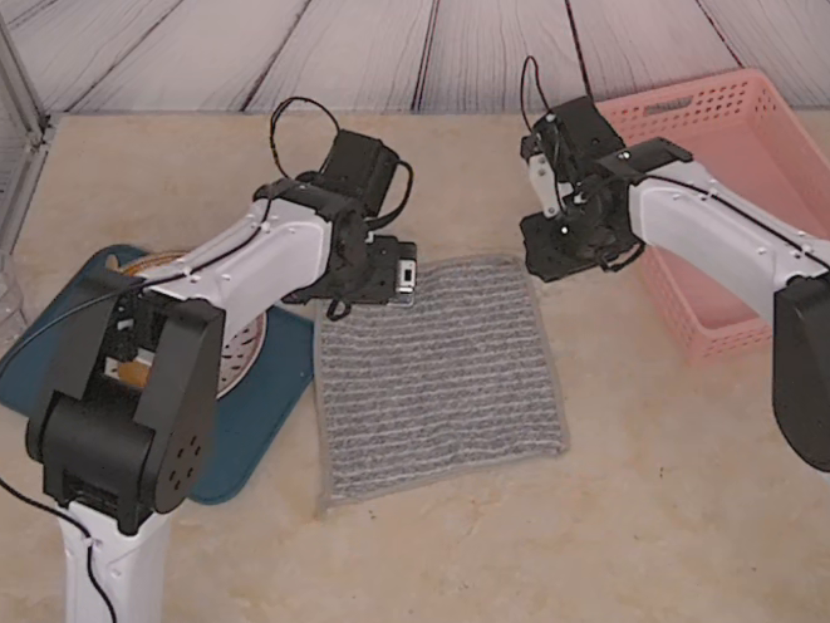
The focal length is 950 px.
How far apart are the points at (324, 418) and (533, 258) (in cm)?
26.8
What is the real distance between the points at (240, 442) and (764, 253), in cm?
55.2
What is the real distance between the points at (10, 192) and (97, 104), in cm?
15.8
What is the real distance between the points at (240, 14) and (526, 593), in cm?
72.4
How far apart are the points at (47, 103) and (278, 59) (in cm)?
32.7
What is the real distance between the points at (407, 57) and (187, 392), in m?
0.725
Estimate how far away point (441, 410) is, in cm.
96.4
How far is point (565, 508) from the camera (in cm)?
91.0
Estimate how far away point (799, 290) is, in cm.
59.4
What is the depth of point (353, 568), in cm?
87.1
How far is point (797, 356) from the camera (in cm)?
59.0
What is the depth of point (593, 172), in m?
0.781
